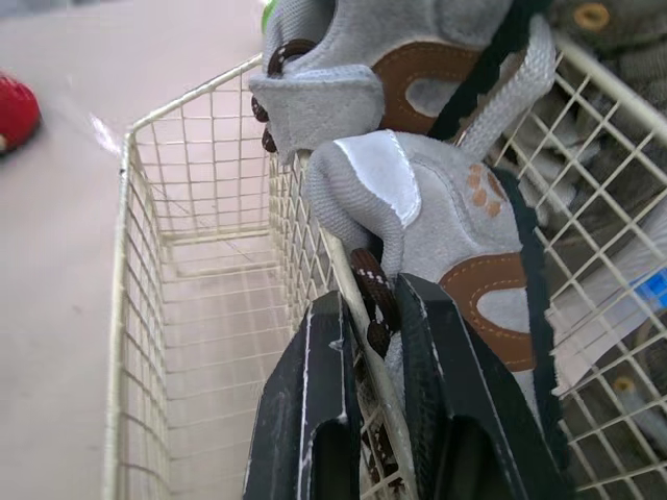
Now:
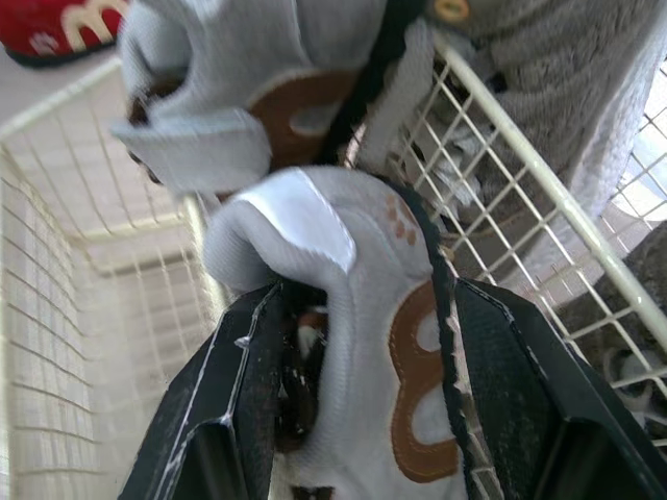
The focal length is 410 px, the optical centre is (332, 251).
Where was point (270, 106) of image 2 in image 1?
moved
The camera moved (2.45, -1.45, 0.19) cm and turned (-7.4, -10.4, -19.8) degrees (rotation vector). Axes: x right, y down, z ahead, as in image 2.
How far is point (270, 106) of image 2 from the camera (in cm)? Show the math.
Same point in image 1: it moved, so can't triangulate
Estimated depth: about 9.9 cm
